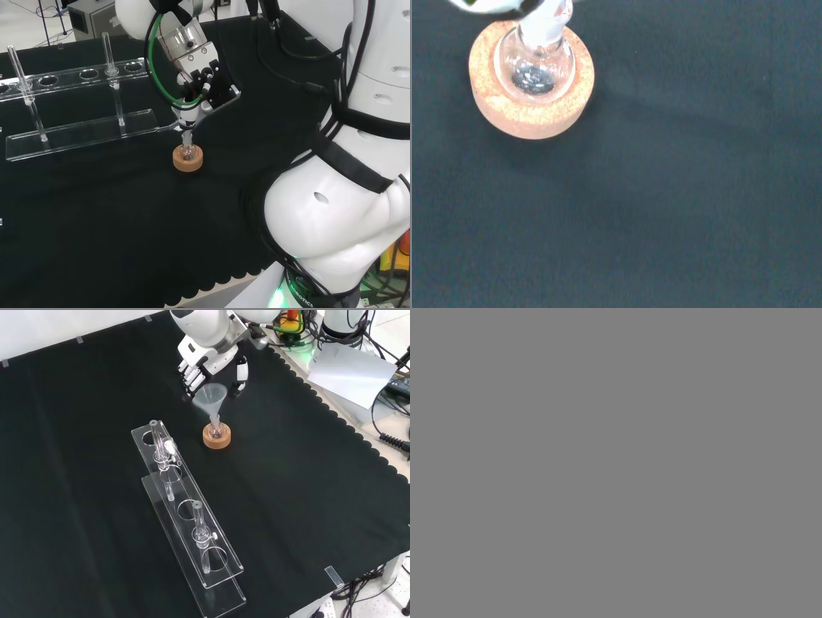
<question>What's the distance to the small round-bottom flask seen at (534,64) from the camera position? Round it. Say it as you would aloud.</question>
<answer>twenty-three centimetres</answer>
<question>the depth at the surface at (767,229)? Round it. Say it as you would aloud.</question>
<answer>thirty-one centimetres</answer>
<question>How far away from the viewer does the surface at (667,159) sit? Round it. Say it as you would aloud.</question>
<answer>thirty centimetres</answer>
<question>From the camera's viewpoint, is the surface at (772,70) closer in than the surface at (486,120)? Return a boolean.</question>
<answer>false</answer>
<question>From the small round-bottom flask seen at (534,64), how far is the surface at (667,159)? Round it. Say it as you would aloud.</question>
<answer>twelve centimetres</answer>
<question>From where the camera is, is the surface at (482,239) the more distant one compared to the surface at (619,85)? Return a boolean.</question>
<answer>false</answer>
